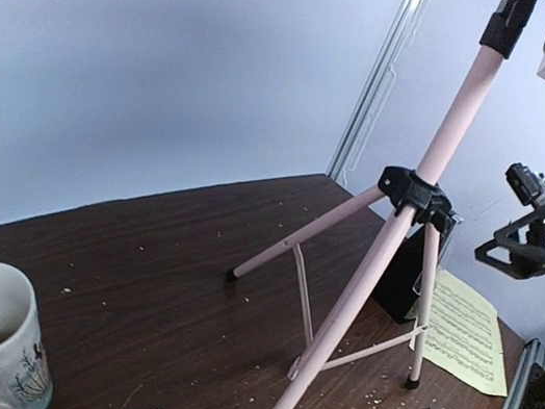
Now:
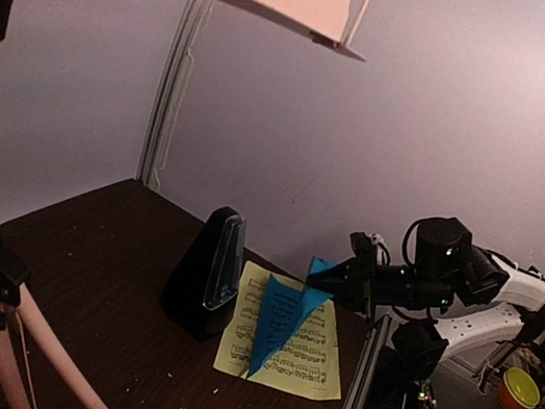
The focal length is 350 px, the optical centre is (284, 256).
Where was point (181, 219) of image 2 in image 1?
[371, 217]
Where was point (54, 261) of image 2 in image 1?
[266, 228]
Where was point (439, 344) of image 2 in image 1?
out of view
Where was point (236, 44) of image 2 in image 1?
[438, 68]
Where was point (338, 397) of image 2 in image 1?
[504, 394]
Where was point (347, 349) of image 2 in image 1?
[509, 358]
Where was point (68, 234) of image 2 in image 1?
[275, 208]
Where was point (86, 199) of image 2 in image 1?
[287, 182]
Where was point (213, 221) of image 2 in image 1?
hidden
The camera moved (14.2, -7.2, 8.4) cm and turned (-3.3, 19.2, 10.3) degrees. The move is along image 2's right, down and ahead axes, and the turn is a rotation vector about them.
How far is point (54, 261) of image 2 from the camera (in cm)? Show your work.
In image 1: (266, 228)
Lens distortion: too large to triangulate
Depth ≈ 52.2 cm
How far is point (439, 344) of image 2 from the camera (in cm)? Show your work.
In image 1: out of view, so can't triangulate
Depth ≈ 50.1 cm
